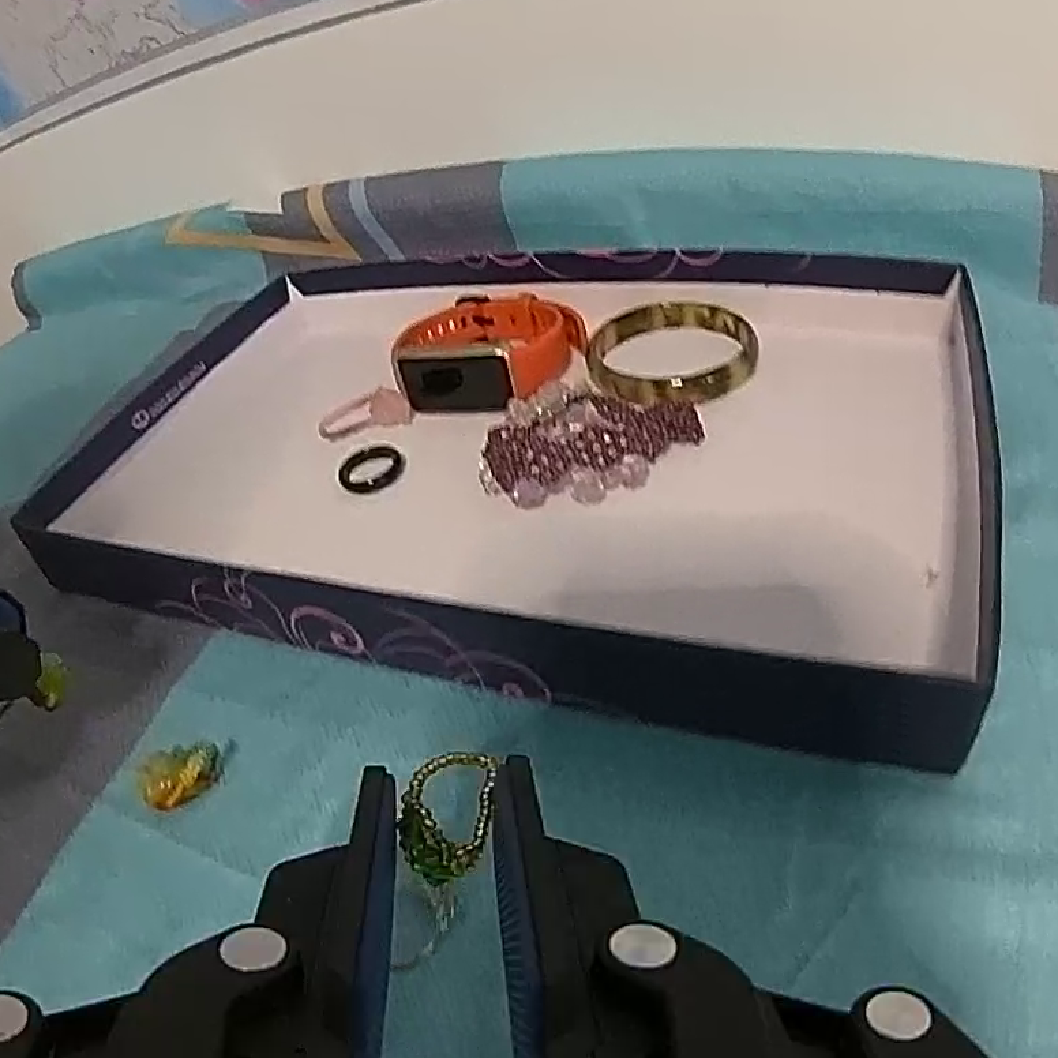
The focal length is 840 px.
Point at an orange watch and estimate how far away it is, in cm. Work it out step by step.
Position in the image: (483, 352)
Opposite edges: (393, 357), (581, 349)
Span in pixels = sqrt((581 - 393)^2 + (357 - 349)^2) = 188 px
Real span ≈ 6.7 cm
Distance = focal length * real span / span in pixels = 840 * 6.7 / 188 = 29.9 cm
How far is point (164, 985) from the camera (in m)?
0.072
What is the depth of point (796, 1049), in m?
0.068
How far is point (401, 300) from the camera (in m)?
0.354
